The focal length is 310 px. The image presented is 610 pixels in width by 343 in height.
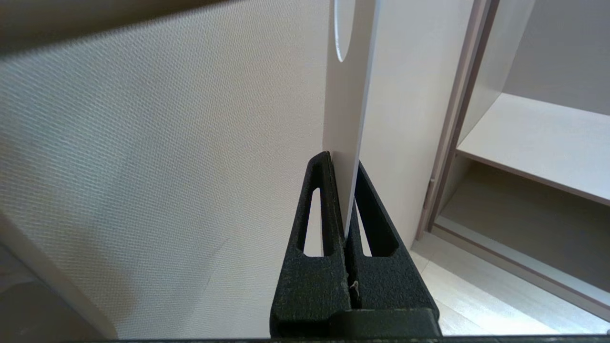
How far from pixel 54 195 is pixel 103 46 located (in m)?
0.071

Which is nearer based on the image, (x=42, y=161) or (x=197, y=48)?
(x=42, y=161)

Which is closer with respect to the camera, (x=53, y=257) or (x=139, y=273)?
(x=53, y=257)

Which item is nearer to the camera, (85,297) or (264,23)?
(85,297)

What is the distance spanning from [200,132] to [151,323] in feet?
0.452

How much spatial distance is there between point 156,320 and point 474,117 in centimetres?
102.5

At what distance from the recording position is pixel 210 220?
0.232 meters

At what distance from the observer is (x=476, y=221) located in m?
1.128

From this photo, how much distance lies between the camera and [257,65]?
8.69 inches

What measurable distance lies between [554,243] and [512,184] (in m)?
0.283

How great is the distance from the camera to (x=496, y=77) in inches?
38.69

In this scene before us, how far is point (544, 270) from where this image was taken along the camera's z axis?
95.5 cm

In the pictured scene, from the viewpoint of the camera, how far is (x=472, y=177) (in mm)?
1291

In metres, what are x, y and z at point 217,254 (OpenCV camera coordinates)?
(-0.073, 0.063, 0.250)

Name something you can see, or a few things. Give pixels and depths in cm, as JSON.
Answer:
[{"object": "cupboard shelf", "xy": [533, 138], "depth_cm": 93.5}]

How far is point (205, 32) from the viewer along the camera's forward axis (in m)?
0.179

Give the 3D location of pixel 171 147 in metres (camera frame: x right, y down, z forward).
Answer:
(-0.081, -0.017, 0.185)

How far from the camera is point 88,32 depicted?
5.22 inches
